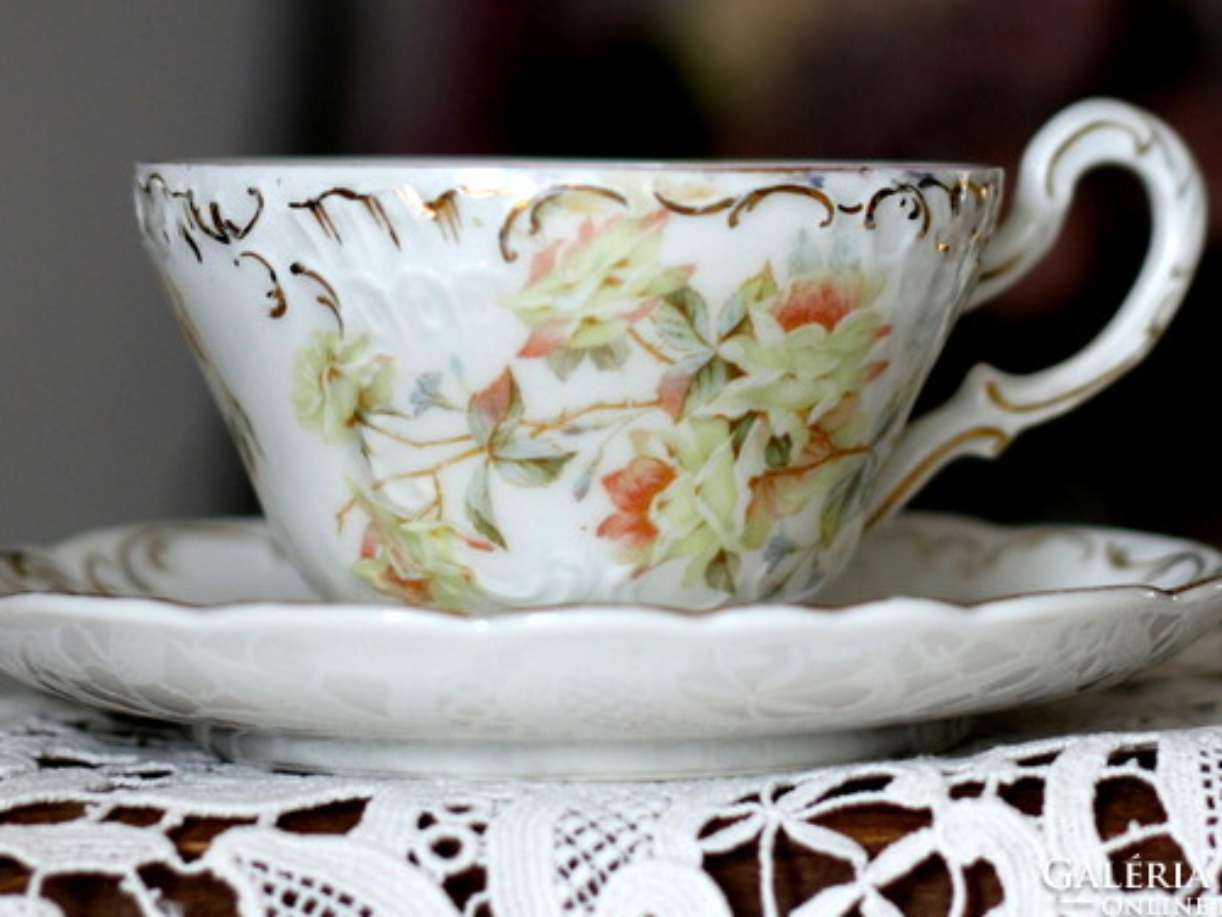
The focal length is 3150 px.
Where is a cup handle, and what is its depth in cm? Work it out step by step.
Pixel: (1025, 247)
Endpoints: (879, 520), (1167, 125)
Span in pixels = sqrt((1167 - 879)**2 + (520 - 125)**2) = 489 px
Physical span ~ 5.8 cm
Depth = focal length * physical span / span in pixels = 3150 * 5.8 / 489 = 37.4 cm
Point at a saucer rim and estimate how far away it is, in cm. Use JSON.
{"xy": [537, 618], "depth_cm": 29.8}
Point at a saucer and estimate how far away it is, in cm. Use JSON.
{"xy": [579, 659], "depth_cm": 30.1}
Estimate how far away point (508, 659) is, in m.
0.301
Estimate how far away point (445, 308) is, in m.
0.327
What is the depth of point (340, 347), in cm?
33.5
